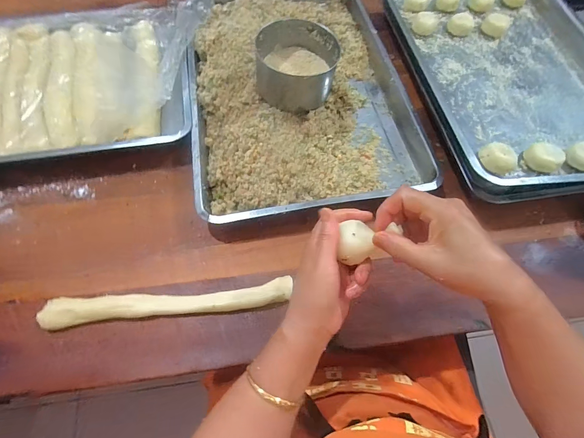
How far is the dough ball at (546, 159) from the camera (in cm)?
50.0
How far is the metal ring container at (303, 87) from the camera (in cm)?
53.5
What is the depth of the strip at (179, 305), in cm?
43.4
